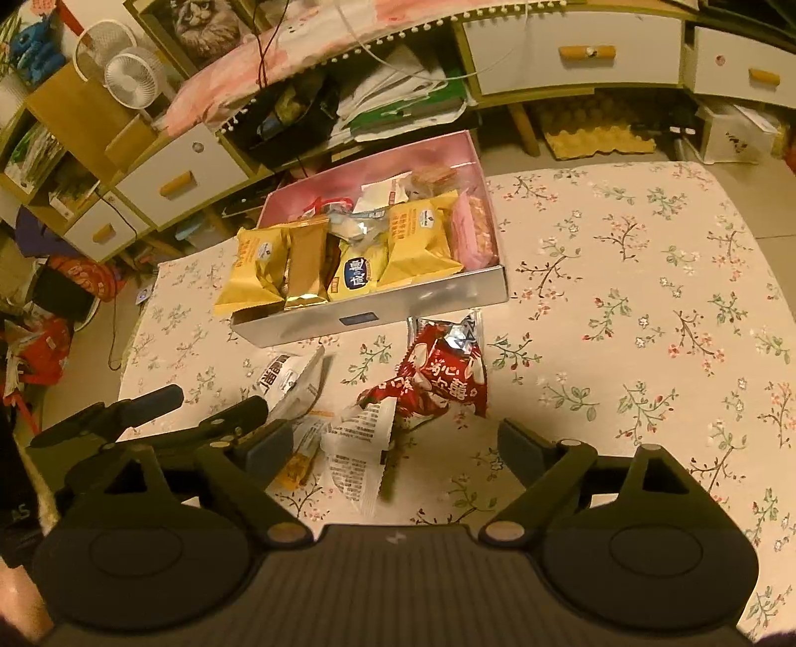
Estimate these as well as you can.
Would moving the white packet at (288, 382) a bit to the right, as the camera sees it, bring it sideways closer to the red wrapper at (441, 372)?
Yes.

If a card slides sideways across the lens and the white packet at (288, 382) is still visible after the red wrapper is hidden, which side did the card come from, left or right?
Right.

